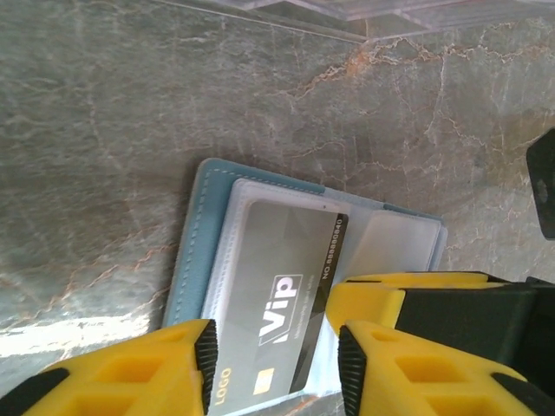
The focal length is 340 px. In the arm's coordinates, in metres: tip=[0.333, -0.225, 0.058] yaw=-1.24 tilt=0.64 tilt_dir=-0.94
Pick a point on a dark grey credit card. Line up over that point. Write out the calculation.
Dark grey credit card: pixel (290, 250)
Going straight down, the gripper lands at: (221, 285)
Offset right in the image ≈ 0.030 m
Offset up in the image ≈ 0.007 m
Image right, in the arm's axes = (cos(yaw), sin(yaw)) = (cos(-1.24), sin(-1.24)) = (0.325, -0.946)
Image up, in the arm's axes = (-sin(yaw), cos(yaw)) = (0.946, 0.325)
Move = offset right × image right + offset up × image up = 0.030 × (0.325, -0.946) + 0.007 × (0.946, 0.325) = (0.016, -0.026) m
Target = tip + move = (0.333, -0.225) + (0.016, -0.026) = (0.349, -0.251) m
Distance to move = √(0.016² + (-0.026)²) = 0.031 m
Lined up already (within 0.02 m)? 0.031 ≥ 0.02, so no
